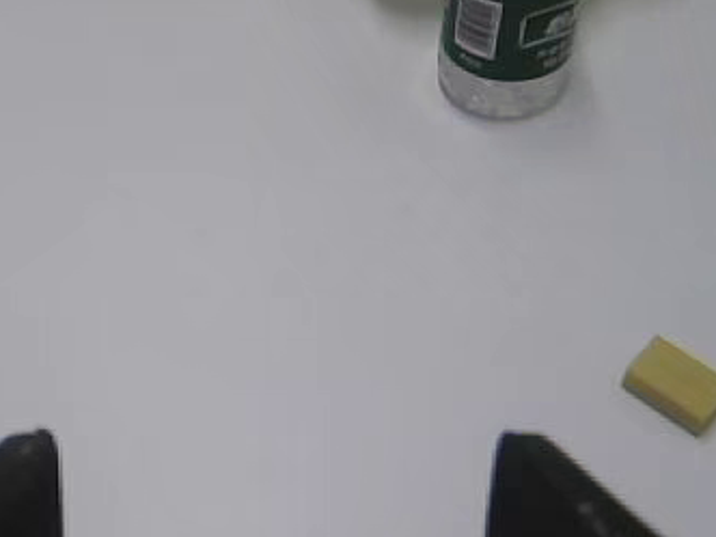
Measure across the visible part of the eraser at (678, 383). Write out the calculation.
Physical span ≈ 2.3 cm
Edge pixels: (661, 410), (694, 359)
Span in the image = √((694 - 661)² + (410 - 359)²) = 61 px
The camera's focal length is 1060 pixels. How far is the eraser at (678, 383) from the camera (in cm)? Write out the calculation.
Distance from the camera = focal length · physical span / span in the image = 1060 · 2.3 / 61 = 40.0 cm
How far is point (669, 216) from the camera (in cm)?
44.4
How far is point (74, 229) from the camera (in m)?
0.464
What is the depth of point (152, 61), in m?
0.533
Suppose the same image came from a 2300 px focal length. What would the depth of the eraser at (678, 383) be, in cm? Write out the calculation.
Distance from the camera = focal length · physical span / span in the image = 2300 · 2.3 / 61 = 86.7 cm
